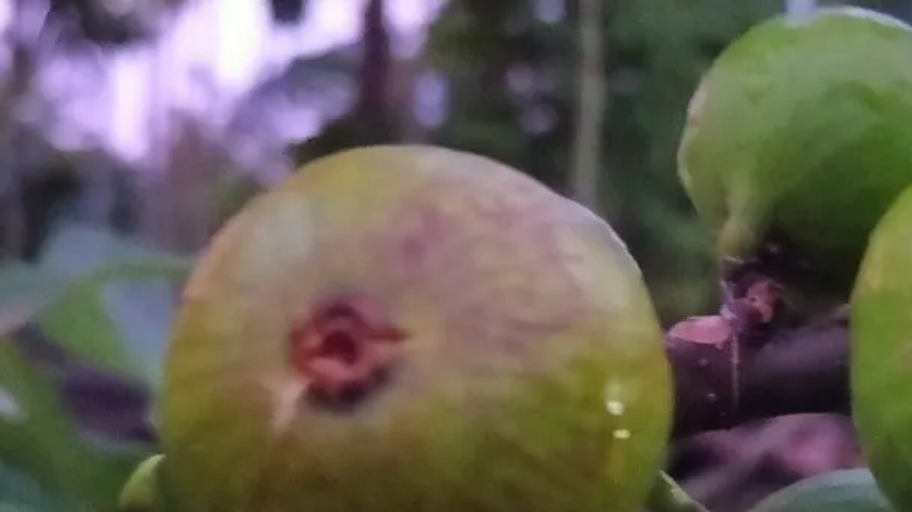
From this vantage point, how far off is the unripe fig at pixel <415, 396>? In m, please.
0.18 m
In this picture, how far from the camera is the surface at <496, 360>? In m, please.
0.18 m
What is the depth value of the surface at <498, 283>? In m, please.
0.18 m
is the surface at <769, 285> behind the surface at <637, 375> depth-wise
yep
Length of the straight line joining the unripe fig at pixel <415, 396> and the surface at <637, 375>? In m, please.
0.02 m
